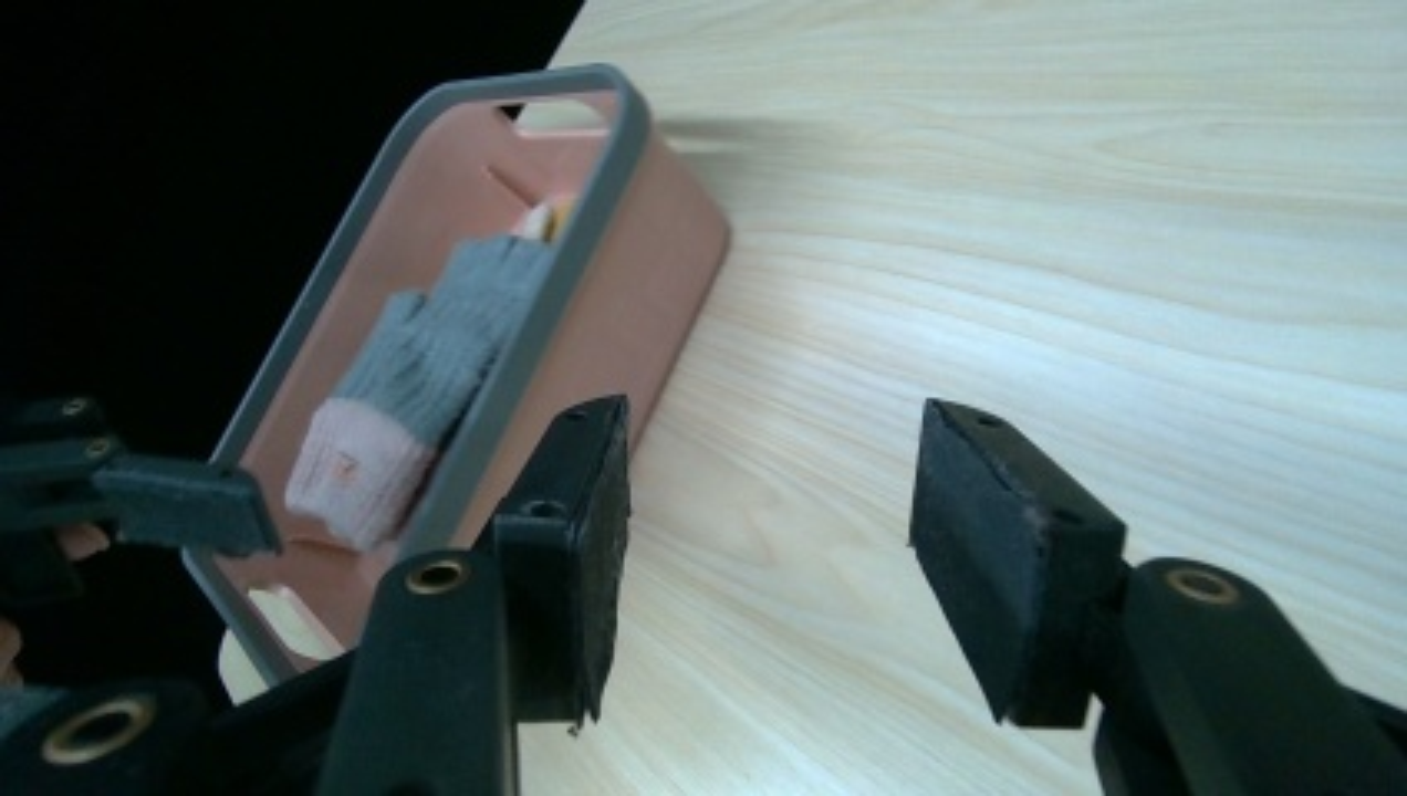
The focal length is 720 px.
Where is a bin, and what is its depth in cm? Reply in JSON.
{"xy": [655, 266], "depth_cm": 30.2}
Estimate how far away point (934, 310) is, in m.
0.265
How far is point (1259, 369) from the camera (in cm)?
20.0
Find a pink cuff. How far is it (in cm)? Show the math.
Pixel: (360, 465)
Endpoints: (329, 526), (384, 416)
Span in pixels = √((384 - 329)² + (526 - 416)²) = 123 px
Real span ≈ 5.3 cm
Depth = focal length × real span / span in pixels = 720 × 5.3 / 123 = 31.0 cm
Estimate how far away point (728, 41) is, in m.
0.399
